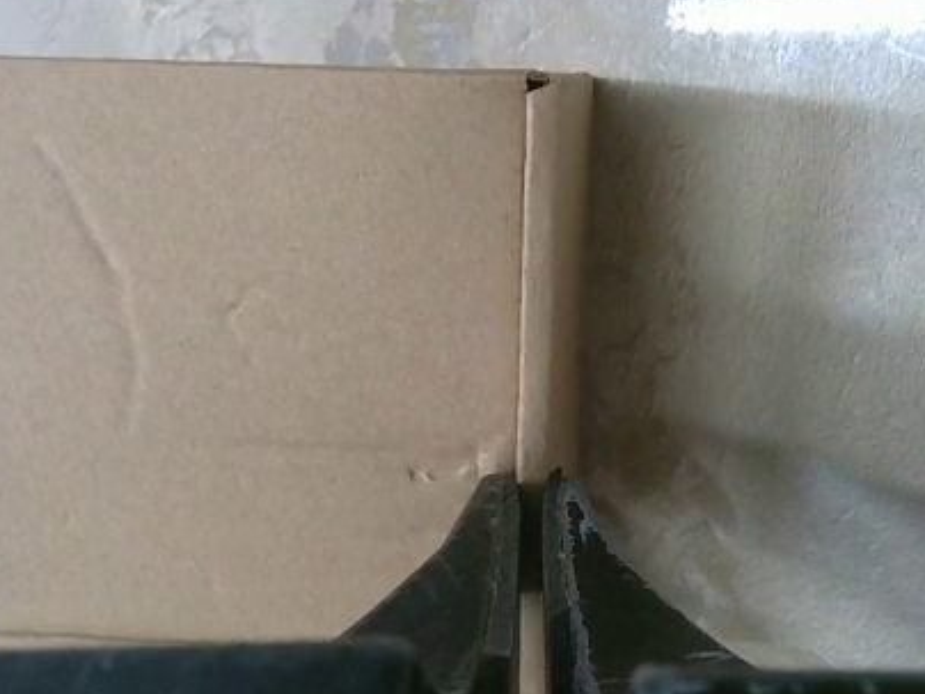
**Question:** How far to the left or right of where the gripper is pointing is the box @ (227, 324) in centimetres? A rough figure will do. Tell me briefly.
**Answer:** Just about 5 centimeters left.

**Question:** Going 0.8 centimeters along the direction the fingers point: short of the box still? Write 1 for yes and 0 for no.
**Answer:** 1

